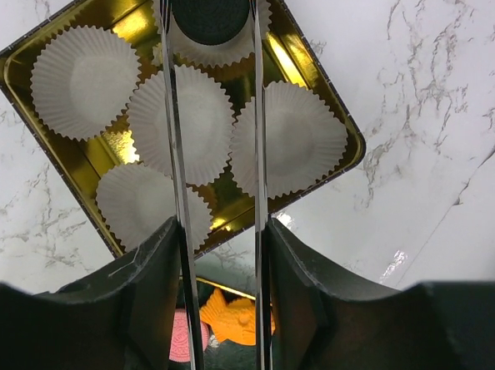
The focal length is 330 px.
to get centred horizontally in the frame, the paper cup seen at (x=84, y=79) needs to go right.
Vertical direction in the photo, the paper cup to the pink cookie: down.
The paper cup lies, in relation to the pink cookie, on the left side of it in the image.
